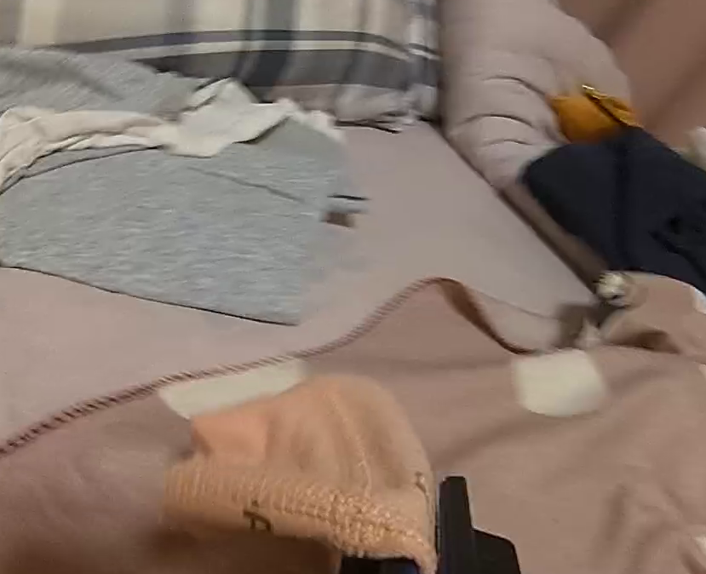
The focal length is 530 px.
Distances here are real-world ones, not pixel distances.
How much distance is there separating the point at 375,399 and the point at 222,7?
0.29m

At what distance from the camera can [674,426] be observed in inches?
11.35

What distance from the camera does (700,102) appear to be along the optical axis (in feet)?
3.22

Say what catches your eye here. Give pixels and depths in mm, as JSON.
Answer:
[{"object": "dark navy cloth", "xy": [650, 204], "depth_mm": 447}]

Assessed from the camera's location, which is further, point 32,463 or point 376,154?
point 376,154

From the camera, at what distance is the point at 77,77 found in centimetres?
25.6

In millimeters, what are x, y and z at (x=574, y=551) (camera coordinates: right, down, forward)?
(102, 123, 207)

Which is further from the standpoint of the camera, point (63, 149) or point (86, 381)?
point (63, 149)

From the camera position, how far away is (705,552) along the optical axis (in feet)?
0.76

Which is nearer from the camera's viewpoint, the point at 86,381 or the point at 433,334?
the point at 86,381

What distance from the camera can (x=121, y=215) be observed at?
0.24m

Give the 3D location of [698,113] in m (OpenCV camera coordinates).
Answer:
(0.784, -0.445, 0.991)

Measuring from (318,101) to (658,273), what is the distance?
34.2 cm

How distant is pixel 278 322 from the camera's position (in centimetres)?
25.2

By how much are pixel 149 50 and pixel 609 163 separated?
1.445 feet

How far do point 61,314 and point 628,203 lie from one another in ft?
1.55

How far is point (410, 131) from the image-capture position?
562 mm

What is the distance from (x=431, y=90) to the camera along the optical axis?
579mm
